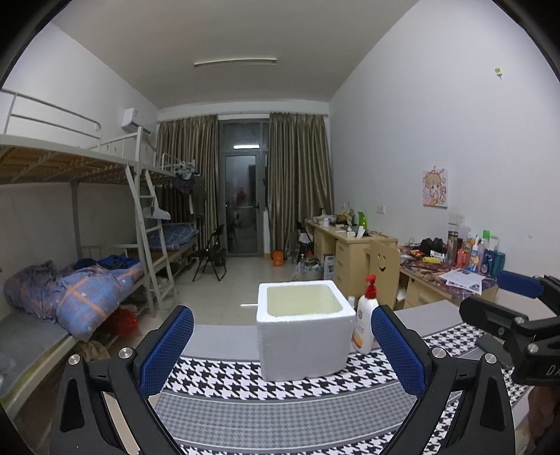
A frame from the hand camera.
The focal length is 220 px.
In this picture, how far from the camera is the spot at pixel (x=404, y=223), in meters?
1.84 metres
In this picture, how far from the camera is the spot at pixel (x=335, y=155), in meters?
3.57 metres
In this picture, how far from the camera is the spot at pixel (x=427, y=306), in meters?
0.63 metres
